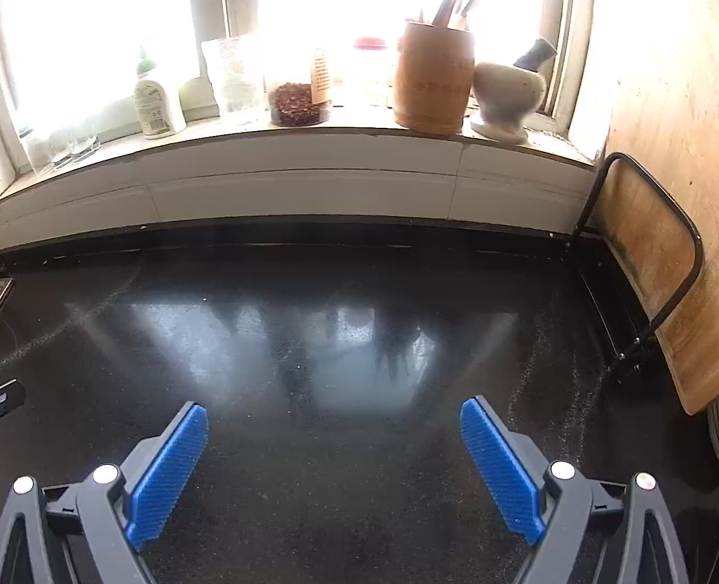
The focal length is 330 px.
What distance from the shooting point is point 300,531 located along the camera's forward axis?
0.769 ft

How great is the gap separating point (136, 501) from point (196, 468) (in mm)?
265

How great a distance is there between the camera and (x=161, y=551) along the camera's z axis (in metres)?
0.199

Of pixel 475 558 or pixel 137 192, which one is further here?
pixel 137 192

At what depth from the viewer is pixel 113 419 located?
284mm

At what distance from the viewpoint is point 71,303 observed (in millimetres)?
393

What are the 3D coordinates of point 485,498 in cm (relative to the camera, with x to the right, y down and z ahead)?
(12.5, 19.5, 25.7)

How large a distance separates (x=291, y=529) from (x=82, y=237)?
59.5cm

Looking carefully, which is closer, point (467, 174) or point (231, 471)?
point (231, 471)

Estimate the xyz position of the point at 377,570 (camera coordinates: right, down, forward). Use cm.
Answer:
(2.1, 24.0, 21.3)

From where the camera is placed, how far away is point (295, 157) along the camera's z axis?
0.400 metres

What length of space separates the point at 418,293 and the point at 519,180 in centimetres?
22.2

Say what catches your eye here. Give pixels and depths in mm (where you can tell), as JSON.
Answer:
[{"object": "wooden utensil holder", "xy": [435, 75], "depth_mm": 311}, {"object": "wooden board", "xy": [676, 234]}, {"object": "white plastic bottle", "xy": [155, 99], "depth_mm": 337}]

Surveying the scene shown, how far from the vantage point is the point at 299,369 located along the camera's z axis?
34.7 cm

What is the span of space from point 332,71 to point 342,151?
10.7 cm

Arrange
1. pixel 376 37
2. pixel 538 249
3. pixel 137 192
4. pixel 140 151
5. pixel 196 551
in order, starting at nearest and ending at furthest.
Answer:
1. pixel 196 551
2. pixel 376 37
3. pixel 140 151
4. pixel 137 192
5. pixel 538 249

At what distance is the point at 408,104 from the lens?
0.352 meters

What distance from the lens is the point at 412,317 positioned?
1.313 feet
